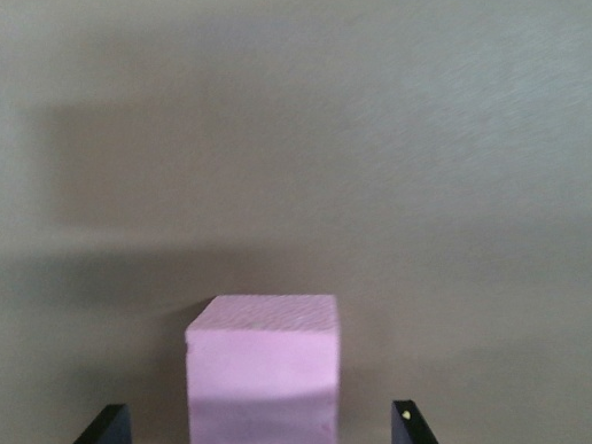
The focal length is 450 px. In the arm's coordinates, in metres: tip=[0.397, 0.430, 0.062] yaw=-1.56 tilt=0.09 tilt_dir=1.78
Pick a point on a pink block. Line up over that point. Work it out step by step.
Pink block: at (262, 352)
Where the gripper would land: (262, 407)
Offset right in the picture ~ 0.000 m
Offset up in the picture ~ 0.022 m
Picture right, in the arm's axes = (cos(yaw), sin(yaw)) = (cos(-1.56), sin(-1.56)) = (0.011, -1.000)
Picture up, in the arm's axes = (-sin(yaw), cos(yaw)) = (1.000, 0.011)
Move = offset right * picture right + offset up * picture up = 0.000 * (0.011, -1.000) + 0.022 * (1.000, 0.011) = (0.022, 0.000) m
Target = tip + move = (0.397, 0.430) + (0.022, 0.000) = (0.419, 0.430) m
Distance to move = sqrt(0.022**2 + 0.000**2) = 0.022 m
Already lined up (within 0.02 m)? 0.022 >= 0.02, so no
